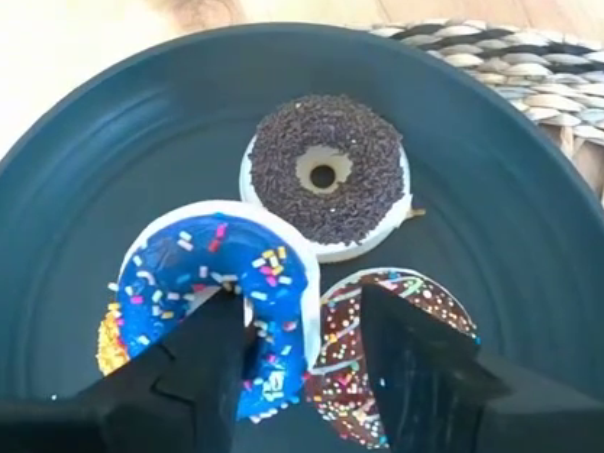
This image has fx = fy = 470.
Between the chocolate sprinkled donut seen at column 345, row 385 and the blue sprinkled donut seen at column 286, row 300, which is nearer the lens?
Answer: the blue sprinkled donut
Between the dark chocolate donut seen at column 325, row 170 and point column 165, row 326, which is nearer the lens?
Answer: point column 165, row 326
Between point column 456, row 416 and the black plate seen at column 31, row 235, which is nearer the lens?
Answer: point column 456, row 416
Between point column 268, row 136 and point column 433, row 324, which is nearer the lens?
Answer: point column 433, row 324
Can you tell how far point column 409, row 126 is from the camera (centimeters)?
Answer: 14.3 cm
How far away from the viewer does point column 257, row 68 sit (centimeters)?
Answer: 14.3 cm
How far off is point column 319, row 407 from whoever took this picture (centimeters)?
Answer: 12.6 cm
